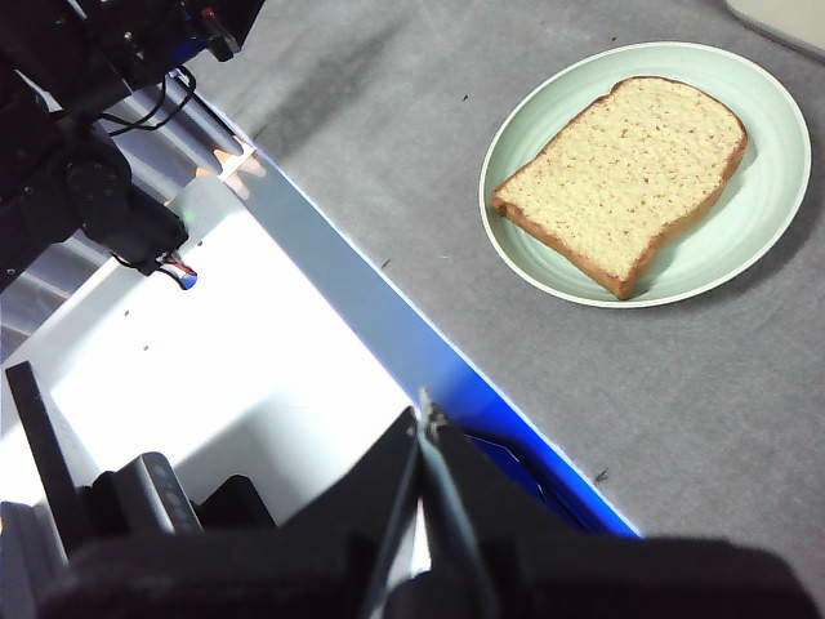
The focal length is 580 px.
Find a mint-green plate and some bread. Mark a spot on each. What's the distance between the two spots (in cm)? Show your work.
Mint-green plate: pixel (761, 200), depth ≈ 35.3 cm
Bread: pixel (634, 170), depth ≈ 37.2 cm
Offset across the image ≈ 7.3 cm
Depth offset = 37.2 − 35.3 = 1.9 cm
Straight-line distance = √(offset across the image² + depth offset²) = √(7.3² + 1.9²) = 7.5 cm
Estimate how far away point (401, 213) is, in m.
0.463
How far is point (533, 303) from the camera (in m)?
0.390
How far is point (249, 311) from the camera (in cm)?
47.7
